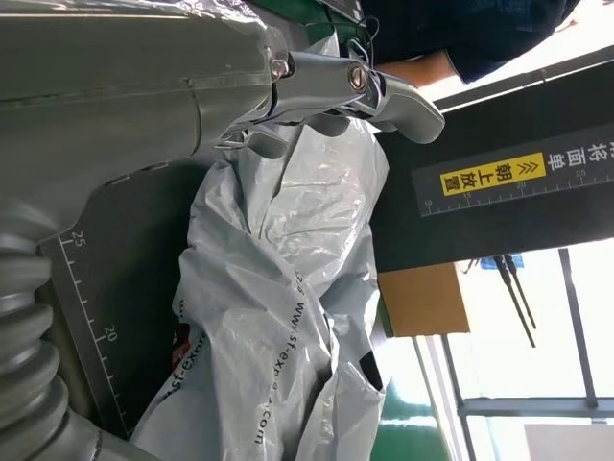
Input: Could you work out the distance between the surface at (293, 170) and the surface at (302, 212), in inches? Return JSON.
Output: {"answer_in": 1.1}
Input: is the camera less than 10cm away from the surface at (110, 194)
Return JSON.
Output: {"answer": false}
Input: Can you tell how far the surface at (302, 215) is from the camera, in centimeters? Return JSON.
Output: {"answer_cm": 26.1}
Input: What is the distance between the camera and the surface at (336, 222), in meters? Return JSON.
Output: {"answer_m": 0.271}
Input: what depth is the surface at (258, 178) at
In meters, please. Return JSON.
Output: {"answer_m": 0.240}
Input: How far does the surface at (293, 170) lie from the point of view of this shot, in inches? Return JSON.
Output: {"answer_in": 9.8}
